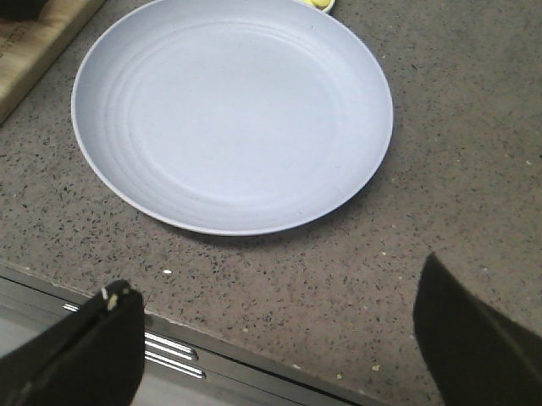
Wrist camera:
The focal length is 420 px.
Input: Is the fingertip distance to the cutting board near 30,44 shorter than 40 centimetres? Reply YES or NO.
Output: YES
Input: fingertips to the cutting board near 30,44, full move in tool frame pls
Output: 19.2 centimetres left, 6.4 centimetres up, 25.1 centimetres forward
